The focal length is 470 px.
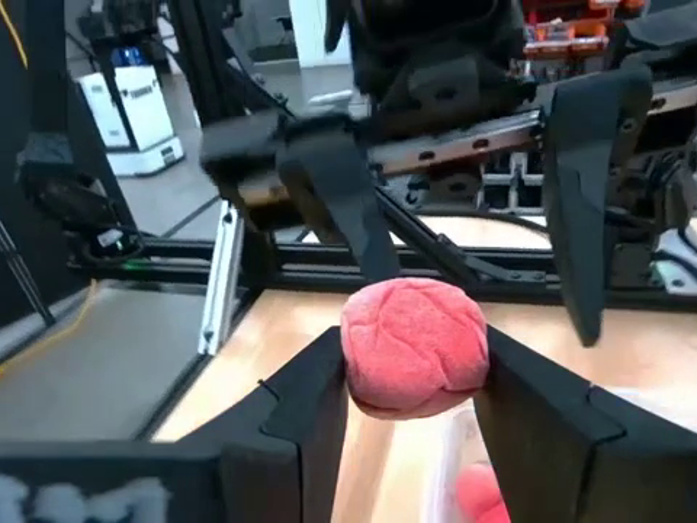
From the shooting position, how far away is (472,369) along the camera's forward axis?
86 mm

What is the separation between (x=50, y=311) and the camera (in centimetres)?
211.3

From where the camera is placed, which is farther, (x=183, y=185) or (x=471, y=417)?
(x=183, y=185)

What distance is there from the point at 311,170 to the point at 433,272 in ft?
1.08

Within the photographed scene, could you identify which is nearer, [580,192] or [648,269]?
[580,192]

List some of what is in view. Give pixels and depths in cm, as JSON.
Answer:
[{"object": "pink bumpy fruit", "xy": [414, 349], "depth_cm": 8.5}]

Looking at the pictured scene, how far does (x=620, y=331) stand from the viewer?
39.1 cm

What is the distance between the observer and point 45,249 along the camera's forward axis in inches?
82.91

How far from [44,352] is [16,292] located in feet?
1.17

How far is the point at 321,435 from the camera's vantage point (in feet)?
0.23

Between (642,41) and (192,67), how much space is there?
0.36 meters

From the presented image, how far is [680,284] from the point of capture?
39.5cm

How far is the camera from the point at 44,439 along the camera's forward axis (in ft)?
4.84

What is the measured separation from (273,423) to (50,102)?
0.56 m

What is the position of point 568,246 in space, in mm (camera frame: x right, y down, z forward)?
(65, -5, 137)

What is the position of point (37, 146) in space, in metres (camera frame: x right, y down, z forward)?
(-0.337, -0.125, 0.514)

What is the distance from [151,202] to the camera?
10.428ft

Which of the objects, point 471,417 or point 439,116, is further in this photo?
point 471,417
